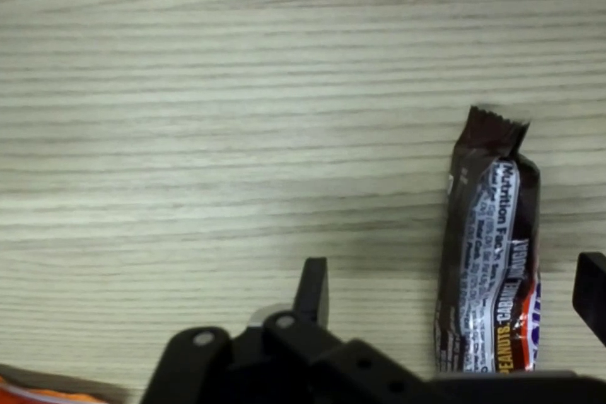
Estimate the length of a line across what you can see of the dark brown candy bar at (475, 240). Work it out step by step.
True size ~ 3.2 cm
Endpoints: (442, 239), (537, 242)
Apparent size = sqrt((537 - 442)**2 + (242 - 239)**2) = 95 px
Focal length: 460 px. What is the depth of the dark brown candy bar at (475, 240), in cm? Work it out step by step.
Distance = focal length * true size / apparent size = 460 * 3.2 / 95 = 15.5 cm
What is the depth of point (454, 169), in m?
0.17
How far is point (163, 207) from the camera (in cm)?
17.8
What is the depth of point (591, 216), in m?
0.18
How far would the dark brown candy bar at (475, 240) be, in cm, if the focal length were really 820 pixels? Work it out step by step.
Distance = focal length * true size / apparent size = 820 * 3.2 / 95 = 27.6 cm
